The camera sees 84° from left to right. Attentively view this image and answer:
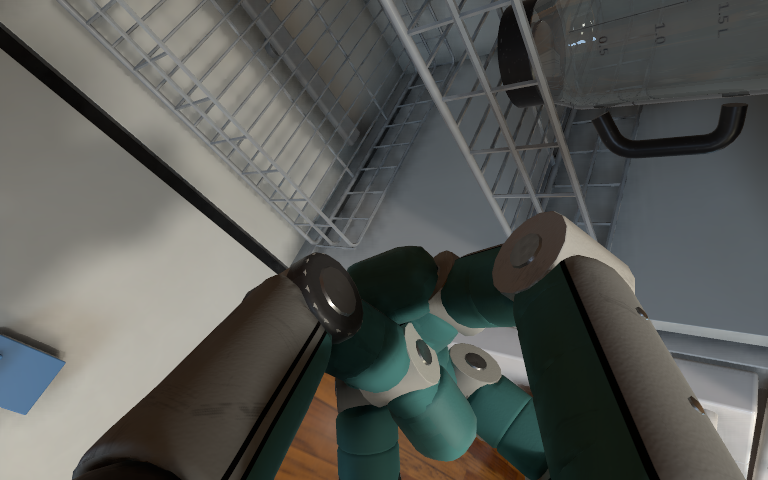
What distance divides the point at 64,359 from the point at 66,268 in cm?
11.0

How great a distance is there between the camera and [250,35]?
2.284 feet

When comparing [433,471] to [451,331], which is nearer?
[451,331]

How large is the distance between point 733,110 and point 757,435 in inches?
15.70

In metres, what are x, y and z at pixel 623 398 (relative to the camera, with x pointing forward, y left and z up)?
(0.047, -0.026, -0.017)

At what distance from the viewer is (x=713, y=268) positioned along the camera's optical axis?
41.5 cm

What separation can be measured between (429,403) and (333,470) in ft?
3.763

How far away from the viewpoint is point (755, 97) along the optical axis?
0.503 meters

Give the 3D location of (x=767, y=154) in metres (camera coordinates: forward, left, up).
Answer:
(0.455, -0.405, 0.090)

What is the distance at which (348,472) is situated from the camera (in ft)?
0.384

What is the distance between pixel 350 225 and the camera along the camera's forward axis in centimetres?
76.0

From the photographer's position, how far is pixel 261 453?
0.165ft

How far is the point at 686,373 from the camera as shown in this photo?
40.6cm

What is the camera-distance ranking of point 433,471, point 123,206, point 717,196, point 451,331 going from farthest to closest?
point 433,471 → point 123,206 → point 717,196 → point 451,331

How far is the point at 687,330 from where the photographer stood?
0.405m

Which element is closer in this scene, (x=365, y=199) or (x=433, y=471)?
(x=365, y=199)

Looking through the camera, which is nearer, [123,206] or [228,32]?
[123,206]

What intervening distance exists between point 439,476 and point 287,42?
1438 millimetres

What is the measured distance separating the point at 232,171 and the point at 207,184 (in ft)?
0.156

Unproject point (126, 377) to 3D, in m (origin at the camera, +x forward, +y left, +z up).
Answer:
(0.573, 0.343, -0.183)

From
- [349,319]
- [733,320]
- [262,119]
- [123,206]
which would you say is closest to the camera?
[349,319]

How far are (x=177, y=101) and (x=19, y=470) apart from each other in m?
0.491

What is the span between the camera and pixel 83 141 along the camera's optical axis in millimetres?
527
